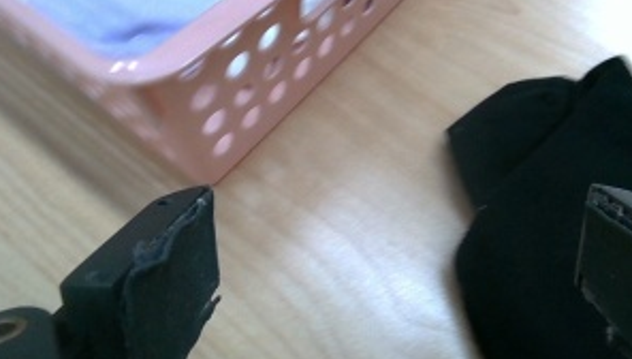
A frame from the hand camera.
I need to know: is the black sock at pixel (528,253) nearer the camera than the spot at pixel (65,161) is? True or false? true
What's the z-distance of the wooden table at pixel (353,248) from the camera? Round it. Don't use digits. eighteen centimetres
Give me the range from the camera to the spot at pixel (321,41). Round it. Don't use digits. nineteen centimetres
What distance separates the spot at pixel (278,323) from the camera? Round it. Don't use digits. seventeen centimetres
